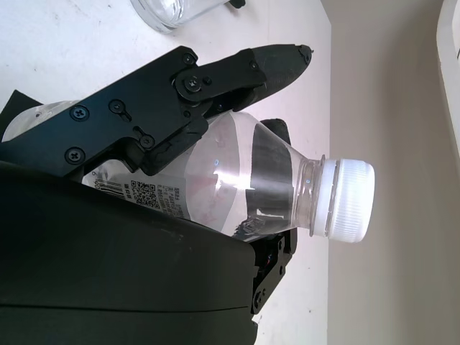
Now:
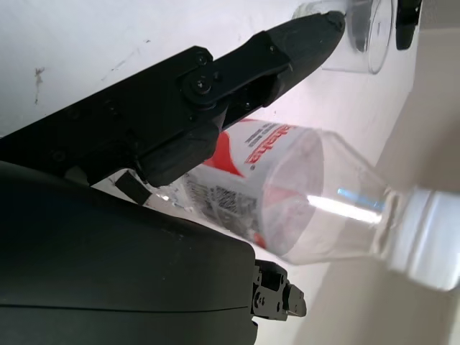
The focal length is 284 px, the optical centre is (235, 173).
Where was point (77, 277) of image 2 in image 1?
on the gripper
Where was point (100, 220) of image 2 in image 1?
on the gripper
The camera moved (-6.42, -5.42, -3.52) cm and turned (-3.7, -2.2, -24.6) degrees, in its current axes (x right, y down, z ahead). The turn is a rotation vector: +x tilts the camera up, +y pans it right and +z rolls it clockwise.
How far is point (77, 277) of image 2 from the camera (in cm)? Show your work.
Match in image 1: it moves with the camera, so can't triangulate
Estimated depth ~ 5.1 cm
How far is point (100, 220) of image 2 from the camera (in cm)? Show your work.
Match in image 1: it moves with the camera, so can't triangulate
Estimated depth ~ 5.5 cm
